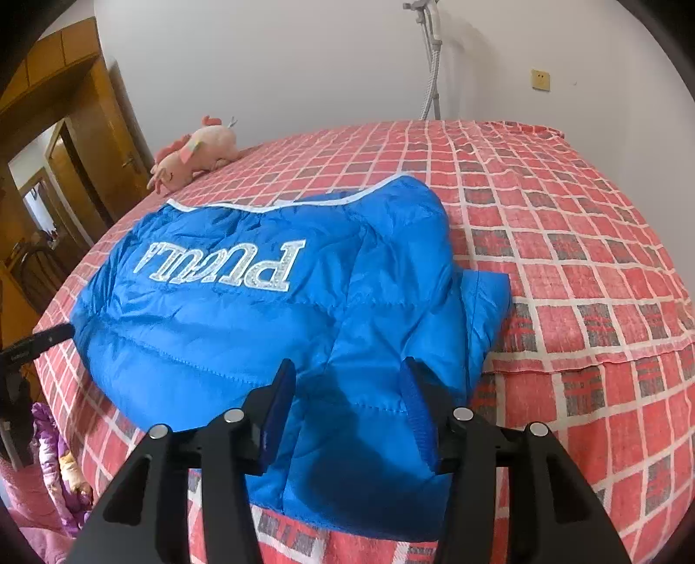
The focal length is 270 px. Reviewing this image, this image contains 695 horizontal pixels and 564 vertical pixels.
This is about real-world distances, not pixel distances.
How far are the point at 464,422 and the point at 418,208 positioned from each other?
162mm

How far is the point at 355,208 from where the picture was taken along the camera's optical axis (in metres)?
0.224

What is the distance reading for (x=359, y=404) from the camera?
11.7cm

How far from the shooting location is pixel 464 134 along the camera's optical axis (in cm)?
48.8

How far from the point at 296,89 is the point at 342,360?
1.287m

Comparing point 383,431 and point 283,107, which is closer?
point 383,431

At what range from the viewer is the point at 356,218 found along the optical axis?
214 millimetres

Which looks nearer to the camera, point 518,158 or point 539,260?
point 539,260

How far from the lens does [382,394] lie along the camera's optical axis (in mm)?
118

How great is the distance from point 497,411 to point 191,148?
88.2cm

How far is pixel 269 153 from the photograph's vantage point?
0.651 m

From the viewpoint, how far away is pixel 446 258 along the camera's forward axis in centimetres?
16.0

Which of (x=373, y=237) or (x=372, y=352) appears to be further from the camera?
(x=373, y=237)

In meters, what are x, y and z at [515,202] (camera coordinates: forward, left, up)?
(0.277, -0.214, 0.119)

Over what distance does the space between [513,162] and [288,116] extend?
1100 millimetres

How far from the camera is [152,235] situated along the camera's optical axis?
283 millimetres

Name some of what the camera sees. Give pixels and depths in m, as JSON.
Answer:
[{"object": "blue padded jacket", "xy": [243, 313], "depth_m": 0.167}, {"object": "bed", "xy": [565, 243], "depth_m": 0.215}, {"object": "pink plush toy", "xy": [196, 152], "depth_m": 0.617}]

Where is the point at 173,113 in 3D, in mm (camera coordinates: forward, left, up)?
(1105, 1083, 1136)
